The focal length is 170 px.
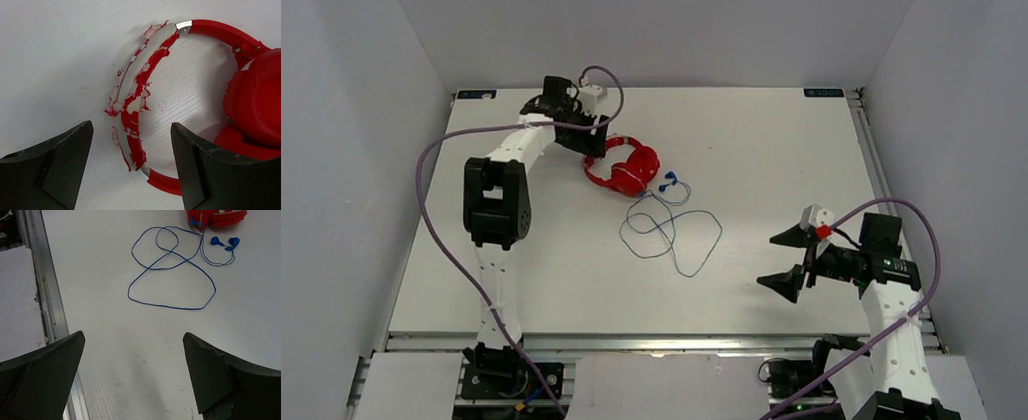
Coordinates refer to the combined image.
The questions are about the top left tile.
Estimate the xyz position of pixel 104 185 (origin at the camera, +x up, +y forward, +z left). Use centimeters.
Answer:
(-9.0, 19.5, 3.8)

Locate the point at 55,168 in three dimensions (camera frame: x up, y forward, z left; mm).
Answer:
(-31, 86, 41)

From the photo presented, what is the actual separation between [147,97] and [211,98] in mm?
72

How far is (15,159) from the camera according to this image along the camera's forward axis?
6.9 centimetres

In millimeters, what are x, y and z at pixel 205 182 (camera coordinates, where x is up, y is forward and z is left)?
(-32, 73, -29)

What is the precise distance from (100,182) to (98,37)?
0.155 metres

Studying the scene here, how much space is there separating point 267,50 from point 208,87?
0.195 feet

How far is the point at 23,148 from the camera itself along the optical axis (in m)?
0.176

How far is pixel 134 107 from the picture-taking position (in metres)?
0.148

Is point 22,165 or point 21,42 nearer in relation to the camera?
point 22,165

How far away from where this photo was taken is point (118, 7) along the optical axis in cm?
15.9

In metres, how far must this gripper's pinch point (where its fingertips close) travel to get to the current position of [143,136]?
0.044

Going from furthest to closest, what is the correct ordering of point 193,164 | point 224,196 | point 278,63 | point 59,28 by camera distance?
1. point 59,28
2. point 278,63
3. point 193,164
4. point 224,196

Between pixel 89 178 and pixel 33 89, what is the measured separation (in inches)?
4.37

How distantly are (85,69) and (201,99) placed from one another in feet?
0.410

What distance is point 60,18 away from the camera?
15.5 centimetres

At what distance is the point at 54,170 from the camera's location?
84mm

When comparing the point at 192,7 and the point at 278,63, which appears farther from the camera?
the point at 192,7

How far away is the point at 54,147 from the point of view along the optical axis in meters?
0.089

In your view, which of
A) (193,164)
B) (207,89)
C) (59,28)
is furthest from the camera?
(207,89)

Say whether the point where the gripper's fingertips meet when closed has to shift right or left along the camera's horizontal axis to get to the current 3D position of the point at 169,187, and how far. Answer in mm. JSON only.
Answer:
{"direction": "right", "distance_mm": 36}

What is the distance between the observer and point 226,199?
0.061 m

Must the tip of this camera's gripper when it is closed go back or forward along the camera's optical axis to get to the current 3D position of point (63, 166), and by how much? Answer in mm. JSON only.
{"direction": "back", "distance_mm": 56}

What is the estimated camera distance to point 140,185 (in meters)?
0.200

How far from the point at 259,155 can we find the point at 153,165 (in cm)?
10.3

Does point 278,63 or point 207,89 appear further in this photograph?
point 207,89

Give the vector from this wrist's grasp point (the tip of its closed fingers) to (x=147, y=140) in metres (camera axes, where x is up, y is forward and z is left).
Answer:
(-0.021, 0.040, -0.016)
